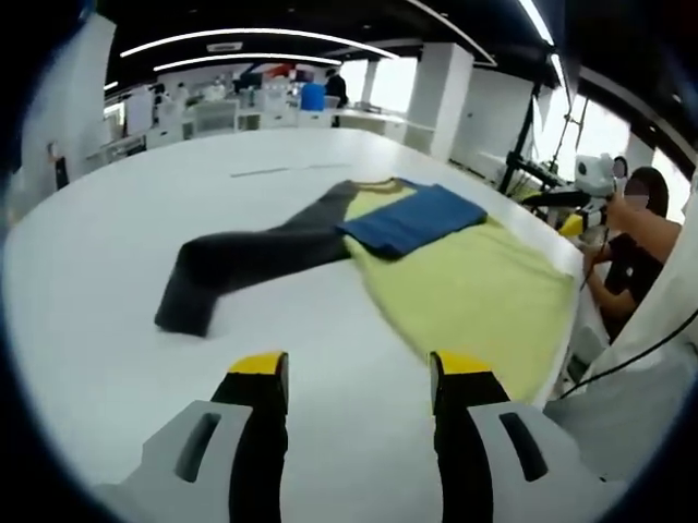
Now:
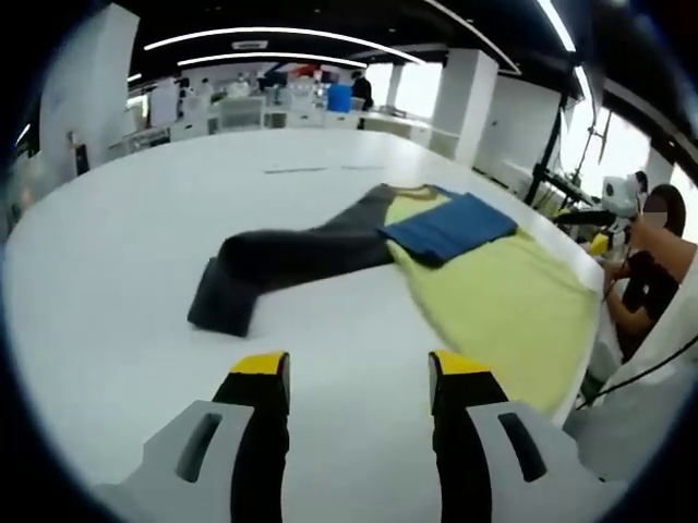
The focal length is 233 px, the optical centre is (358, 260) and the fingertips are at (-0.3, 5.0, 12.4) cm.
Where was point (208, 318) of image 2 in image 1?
[172, 320]
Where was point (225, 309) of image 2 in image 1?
[187, 312]
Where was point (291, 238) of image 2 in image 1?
[249, 239]
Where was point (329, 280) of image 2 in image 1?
[286, 278]
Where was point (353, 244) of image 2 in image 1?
[311, 241]
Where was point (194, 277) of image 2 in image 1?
[161, 283]
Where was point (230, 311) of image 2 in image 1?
[192, 313]
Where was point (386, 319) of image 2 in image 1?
[339, 315]
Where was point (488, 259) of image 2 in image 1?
[451, 250]
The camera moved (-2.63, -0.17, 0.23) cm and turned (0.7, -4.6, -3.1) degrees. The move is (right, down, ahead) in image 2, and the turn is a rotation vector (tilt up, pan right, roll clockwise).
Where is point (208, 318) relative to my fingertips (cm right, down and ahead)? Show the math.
In image 1: (172, 320)
Lens distortion: too large to triangulate
Depth by eye ≈ 15.2 cm
Right of the camera ≈ -11.9 cm
Down from the camera ≈ 4.6 cm
Offset = (right, down, depth) - fingertips = (-11.9, 4.6, 15.2) - (-0.3, 5.0, 12.4) = (-11.6, -0.4, 2.8) cm
Between the fingers? no
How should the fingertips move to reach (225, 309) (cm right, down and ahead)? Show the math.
In image 1: (187, 312)
Lens distortion: too large to triangulate
Depth by eye ≈ 16.0 cm
Right of the camera ≈ -10.6 cm
Down from the camera ≈ 3.9 cm
Offset = (right, down, depth) - fingertips = (-10.6, 3.9, 16.0) - (-0.3, 5.0, 12.4) = (-10.3, -1.1, 3.6) cm
Between the fingers? no
